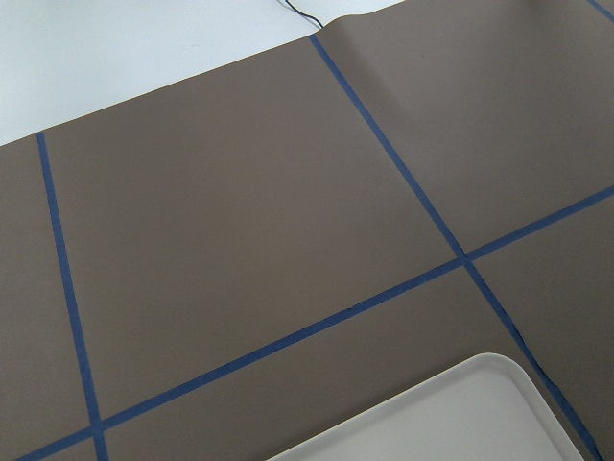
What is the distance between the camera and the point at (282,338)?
Around 0.447 m
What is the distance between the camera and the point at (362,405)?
Around 0.413 m
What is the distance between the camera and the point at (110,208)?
Around 0.532 m
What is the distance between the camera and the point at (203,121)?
Around 0.586 m
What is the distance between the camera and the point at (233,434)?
Around 0.409 m
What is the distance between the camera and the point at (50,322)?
Around 0.469 m
